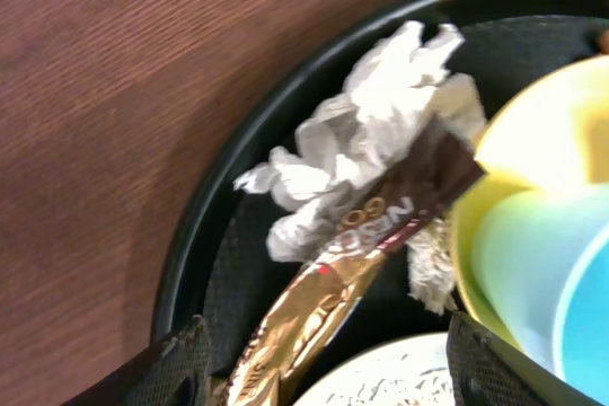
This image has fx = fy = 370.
The black tray at column 223, row 282 is the target; the vertical direction the wrapper at column 426, row 181 needs to travel in the image is down.
The photo shows the wrapper at column 426, row 181, relative to the black tray at column 223, row 282, on the right.
